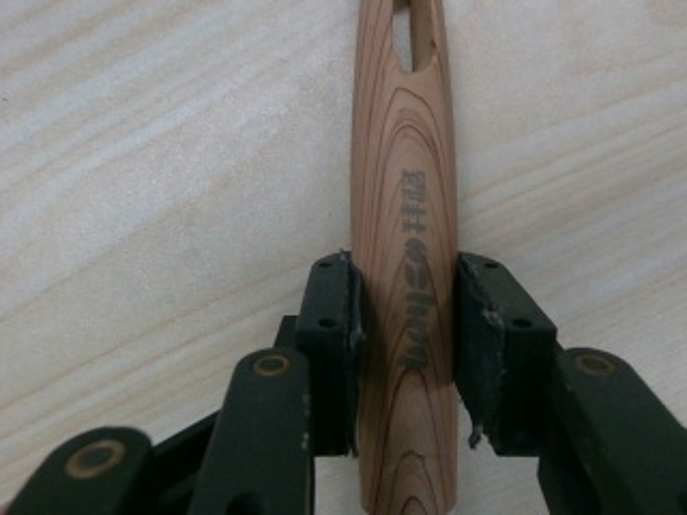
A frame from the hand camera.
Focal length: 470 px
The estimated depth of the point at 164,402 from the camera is 5 in.
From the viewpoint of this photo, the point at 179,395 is 5 in away.
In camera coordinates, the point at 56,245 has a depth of 5 in.
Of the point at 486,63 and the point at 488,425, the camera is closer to the point at 488,425.
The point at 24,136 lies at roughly 5 in from the camera.
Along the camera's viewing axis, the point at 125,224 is 5 in out.
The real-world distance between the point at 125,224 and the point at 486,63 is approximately 4 in.
